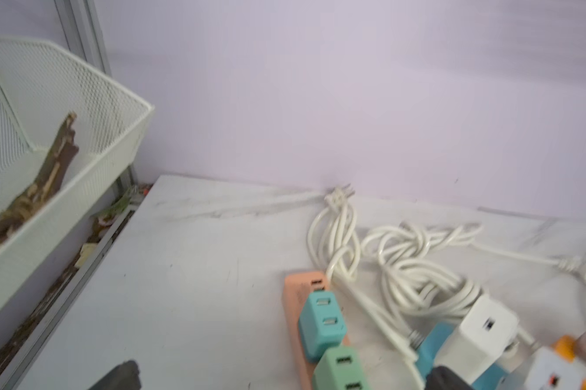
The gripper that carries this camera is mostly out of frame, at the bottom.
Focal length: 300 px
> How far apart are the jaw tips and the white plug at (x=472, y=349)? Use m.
0.212 metres
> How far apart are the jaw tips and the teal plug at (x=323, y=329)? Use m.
0.149 metres
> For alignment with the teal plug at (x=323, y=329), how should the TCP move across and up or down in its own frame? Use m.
0.030 metres right / 0.096 metres down
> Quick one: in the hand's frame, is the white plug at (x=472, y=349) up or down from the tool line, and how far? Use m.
0.109 metres down
